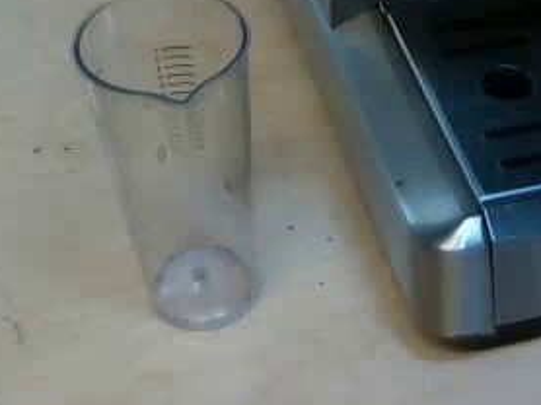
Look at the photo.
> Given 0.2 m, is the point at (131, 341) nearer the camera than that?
no
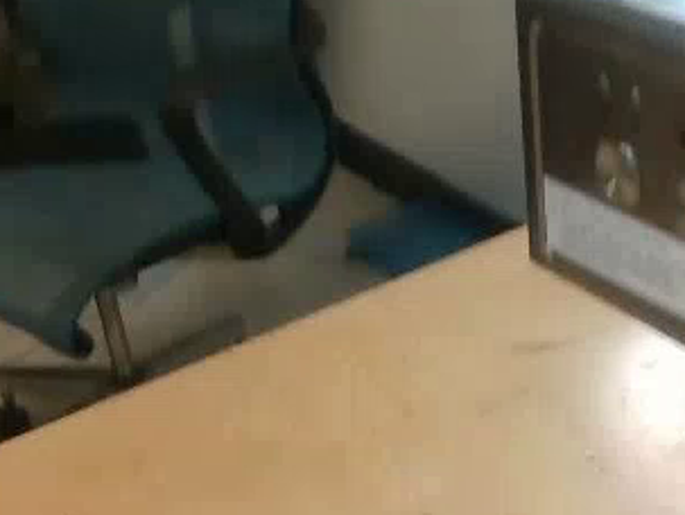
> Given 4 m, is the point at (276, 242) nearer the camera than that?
yes
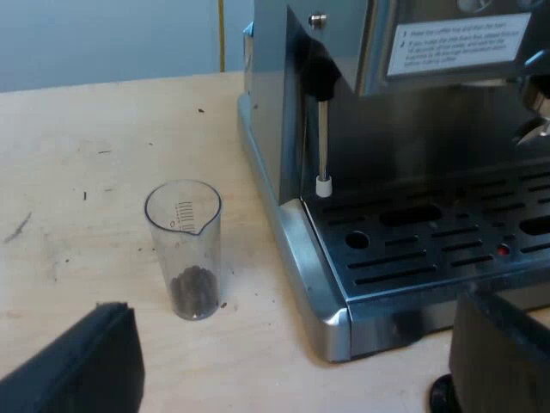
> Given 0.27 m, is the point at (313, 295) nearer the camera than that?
no
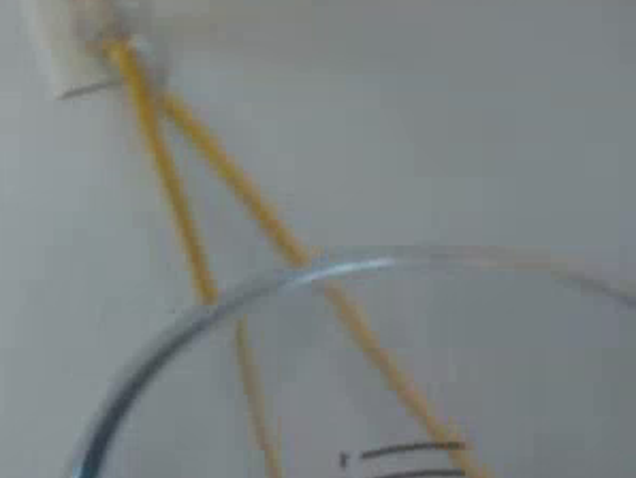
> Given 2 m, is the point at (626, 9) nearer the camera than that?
yes
